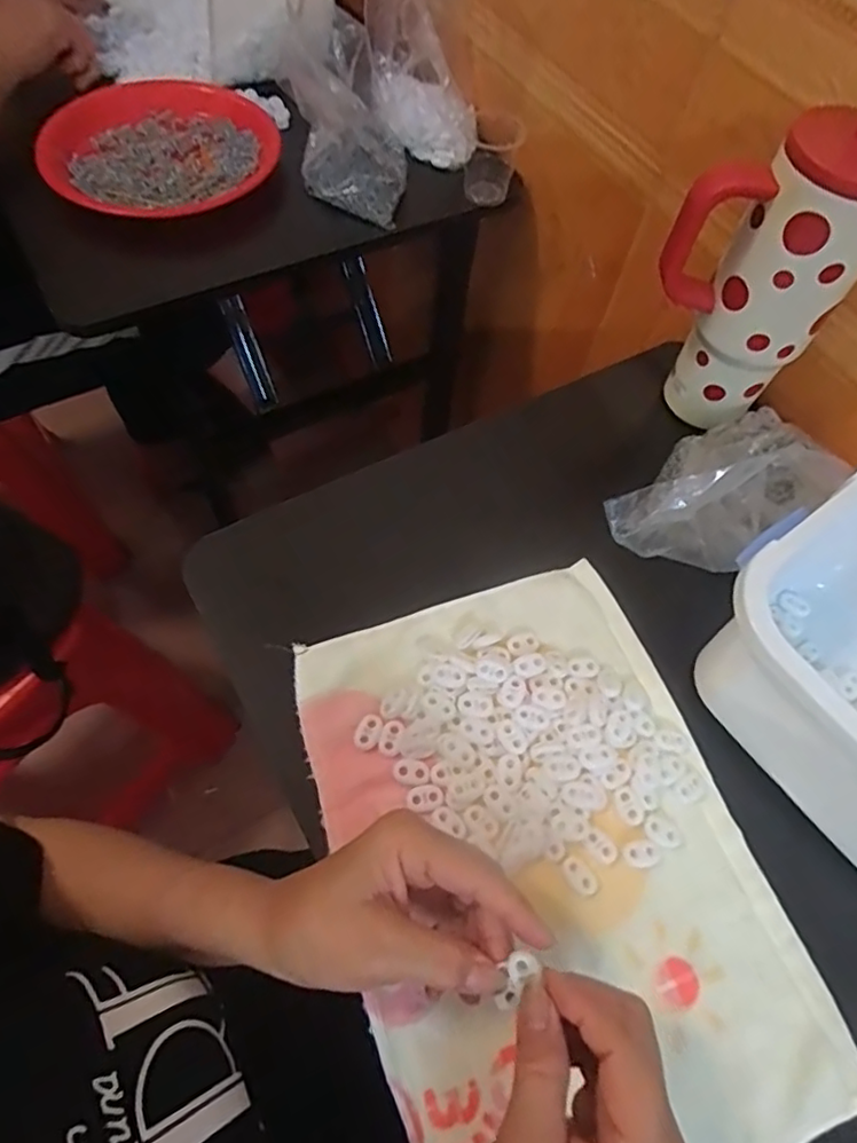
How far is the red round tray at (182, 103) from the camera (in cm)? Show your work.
Edges: (34, 150), (281, 150)
Physical size: about 26.1 cm
Size in the image = 281 - 34 = 247 px
Focal length: about 650 px
Distance from the camera = focal length * physical size / size in the image = 650 * 26.1 / 247 = 68.7 cm
